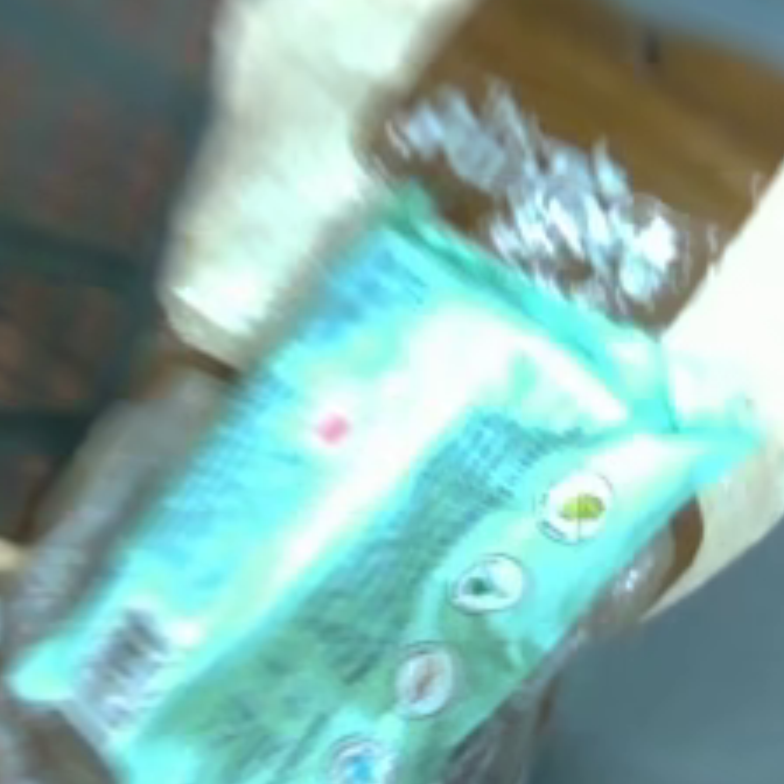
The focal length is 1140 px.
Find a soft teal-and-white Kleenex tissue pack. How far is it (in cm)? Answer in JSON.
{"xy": [453, 453], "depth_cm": 18.6}
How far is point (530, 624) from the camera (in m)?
0.187
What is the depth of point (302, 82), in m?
0.220
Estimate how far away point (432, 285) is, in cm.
18.8
